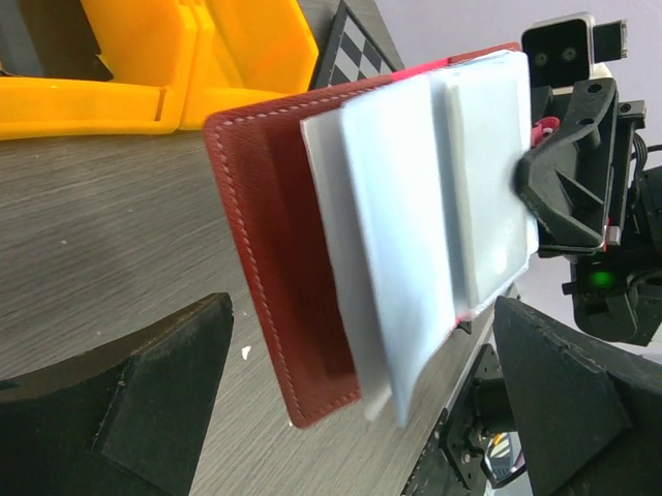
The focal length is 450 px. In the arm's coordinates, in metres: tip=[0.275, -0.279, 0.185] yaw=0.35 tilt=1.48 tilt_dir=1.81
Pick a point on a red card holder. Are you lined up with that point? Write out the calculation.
Red card holder: at (251, 133)
Going straight down, the gripper lands at: (359, 304)
Gap right in the image ~ -0.062 m
Gap up in the image ~ 0.017 m
Image right, in the arm's axes = (cos(yaw), sin(yaw)) = (cos(0.35), sin(0.35)) = (0.939, 0.343)
Image up, in the arm's axes = (-sin(yaw), cos(yaw)) = (-0.343, 0.939)
Move = gap right * image right + gap up * image up = -0.062 * (0.939, 0.343) + 0.017 * (-0.343, 0.939) = (-0.064, -0.005) m
Target = tip + move = (0.275, -0.279) + (-0.064, -0.005) = (0.211, -0.284) m
Distance to move = sqrt((-0.064)**2 + (-0.005)**2) = 0.064 m
Lined up (within 0.02 m)? 0.064 >= 0.02, so no
